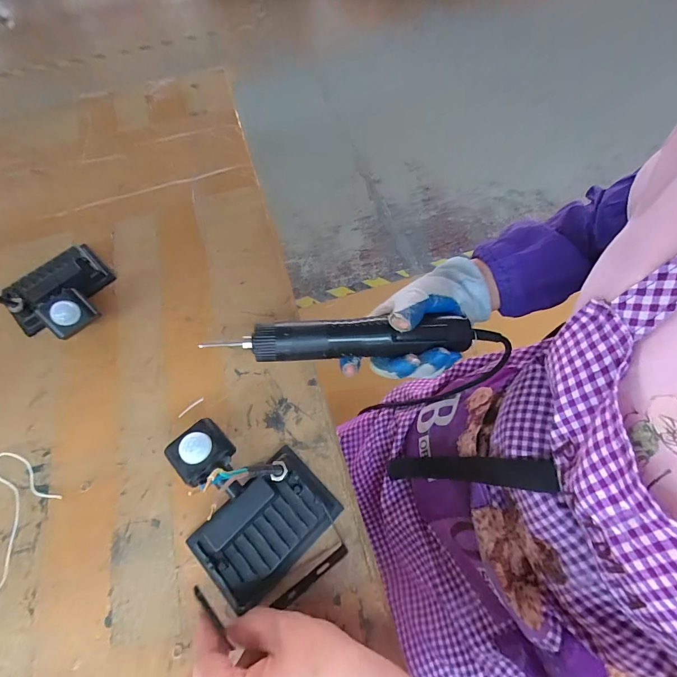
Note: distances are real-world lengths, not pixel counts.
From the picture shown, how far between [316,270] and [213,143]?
0.922 m

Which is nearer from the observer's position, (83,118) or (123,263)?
(123,263)

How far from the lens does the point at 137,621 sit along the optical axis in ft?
0.911

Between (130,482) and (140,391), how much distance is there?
8.5 cm

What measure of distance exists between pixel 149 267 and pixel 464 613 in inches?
21.94

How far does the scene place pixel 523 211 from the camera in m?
1.593

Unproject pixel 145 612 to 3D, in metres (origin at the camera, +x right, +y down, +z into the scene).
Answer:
(-0.151, 0.214, 0.280)

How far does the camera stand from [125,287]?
1.381 ft

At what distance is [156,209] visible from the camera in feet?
1.583

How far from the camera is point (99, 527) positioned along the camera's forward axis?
1.004 ft

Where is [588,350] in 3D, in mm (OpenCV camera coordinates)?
(169, 8, 242)

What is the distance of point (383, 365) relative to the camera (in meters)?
0.325

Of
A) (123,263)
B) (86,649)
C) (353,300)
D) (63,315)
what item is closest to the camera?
(86,649)

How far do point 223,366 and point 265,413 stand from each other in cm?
6.8

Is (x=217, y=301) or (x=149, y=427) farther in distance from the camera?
(x=217, y=301)

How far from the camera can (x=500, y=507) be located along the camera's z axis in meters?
0.365

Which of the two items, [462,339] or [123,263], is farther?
[123,263]

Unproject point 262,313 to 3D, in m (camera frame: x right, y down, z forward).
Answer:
(-0.085, -0.028, 0.397)

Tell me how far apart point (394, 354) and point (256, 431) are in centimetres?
14.8

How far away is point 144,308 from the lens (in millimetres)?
401

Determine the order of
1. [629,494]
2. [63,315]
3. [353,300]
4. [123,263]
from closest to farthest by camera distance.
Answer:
[629,494] → [63,315] → [123,263] → [353,300]

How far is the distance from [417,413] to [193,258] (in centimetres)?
35.5

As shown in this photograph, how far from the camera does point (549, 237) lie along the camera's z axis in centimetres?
34.9
